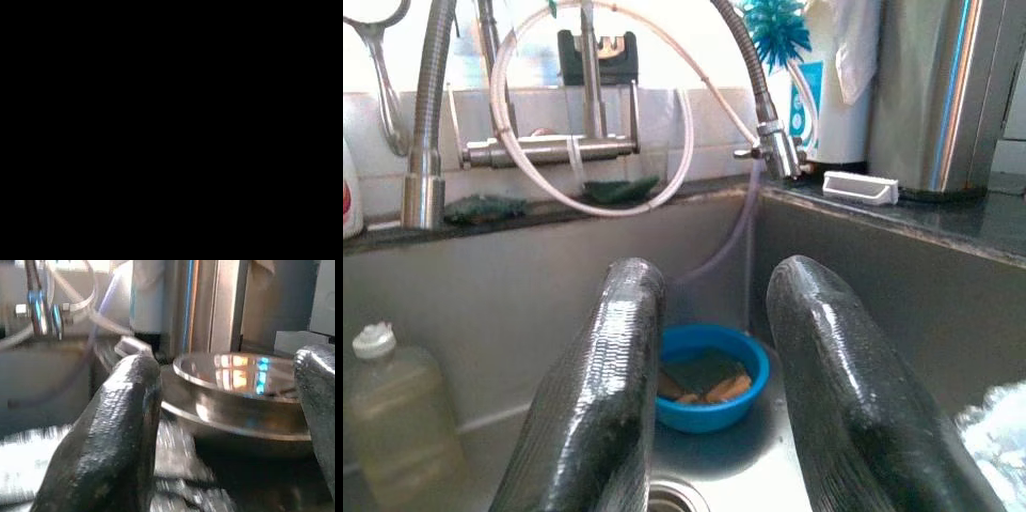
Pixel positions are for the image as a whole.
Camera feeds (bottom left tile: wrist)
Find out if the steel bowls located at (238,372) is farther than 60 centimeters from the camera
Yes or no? no
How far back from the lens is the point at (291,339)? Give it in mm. Approximately 675 millimeters.
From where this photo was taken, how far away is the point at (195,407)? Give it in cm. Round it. Estimated at 27 centimeters.
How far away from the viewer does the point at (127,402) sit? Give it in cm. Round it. It's roughly 7 centimeters from the lens.
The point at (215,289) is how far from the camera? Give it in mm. About 451 millimeters.
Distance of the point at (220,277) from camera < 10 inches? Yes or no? no
